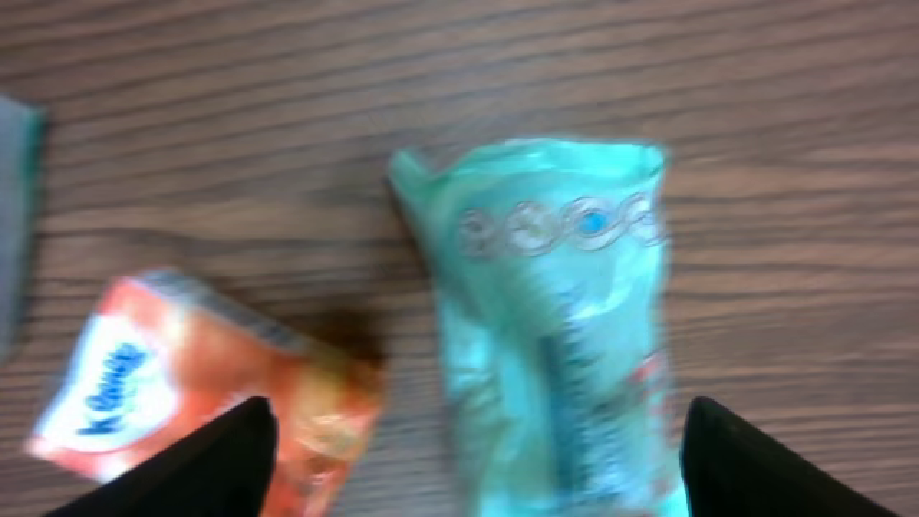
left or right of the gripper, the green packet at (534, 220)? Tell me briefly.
Hmm, right.
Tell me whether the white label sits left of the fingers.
Yes
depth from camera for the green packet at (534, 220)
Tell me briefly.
That's 11.1 cm.
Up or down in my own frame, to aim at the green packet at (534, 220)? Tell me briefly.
Up from the camera's view.
